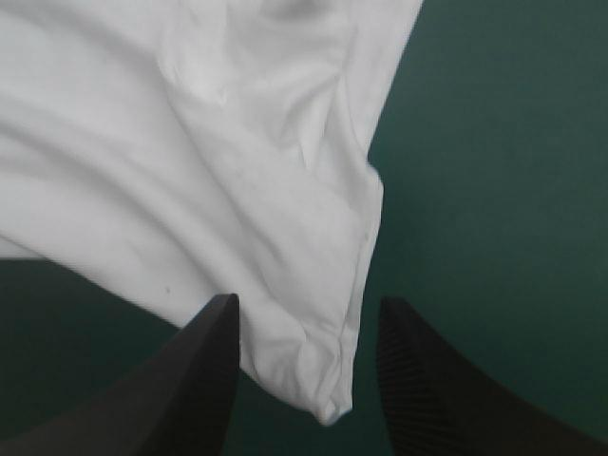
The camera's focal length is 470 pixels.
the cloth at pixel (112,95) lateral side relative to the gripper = left
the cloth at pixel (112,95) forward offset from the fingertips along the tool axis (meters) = 0.162
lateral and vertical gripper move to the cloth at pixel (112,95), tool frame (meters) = left: 0.107 / up: 0.038
